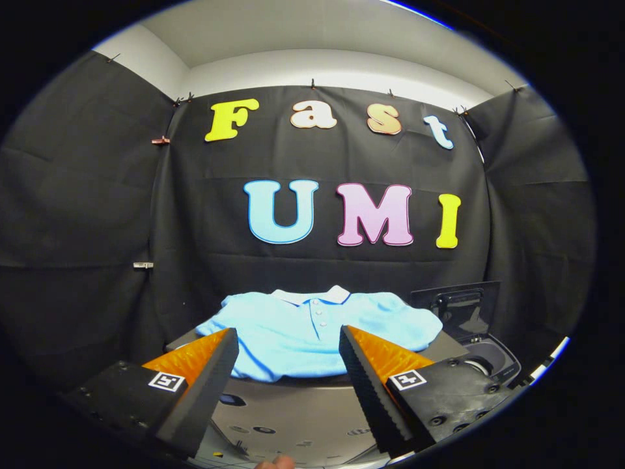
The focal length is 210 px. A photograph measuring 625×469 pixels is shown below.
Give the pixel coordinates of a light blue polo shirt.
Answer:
(292, 331)

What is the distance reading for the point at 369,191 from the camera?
3.114ft

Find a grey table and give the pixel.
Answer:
(286, 410)

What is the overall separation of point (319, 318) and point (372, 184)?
85.7 centimetres

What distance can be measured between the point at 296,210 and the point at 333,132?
0.504m

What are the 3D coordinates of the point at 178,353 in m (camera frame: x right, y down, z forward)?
(-0.075, 0.078, 0.086)

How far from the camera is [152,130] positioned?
748mm

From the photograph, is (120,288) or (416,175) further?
(416,175)

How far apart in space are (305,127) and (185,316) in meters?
1.258

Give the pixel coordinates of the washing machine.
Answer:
(487, 359)

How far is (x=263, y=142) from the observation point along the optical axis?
928mm

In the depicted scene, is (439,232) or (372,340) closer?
(372,340)

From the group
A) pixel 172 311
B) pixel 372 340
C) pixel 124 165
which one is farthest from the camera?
pixel 172 311

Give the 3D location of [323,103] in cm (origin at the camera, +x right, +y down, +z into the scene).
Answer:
(8.7, -83.5, 97.2)

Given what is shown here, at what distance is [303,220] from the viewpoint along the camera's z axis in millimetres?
923

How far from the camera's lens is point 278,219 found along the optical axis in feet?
3.006

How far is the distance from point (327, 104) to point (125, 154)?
107.3 cm

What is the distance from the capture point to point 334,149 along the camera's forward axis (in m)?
0.956

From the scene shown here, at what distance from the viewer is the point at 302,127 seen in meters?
0.953

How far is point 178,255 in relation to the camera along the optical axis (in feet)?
2.872
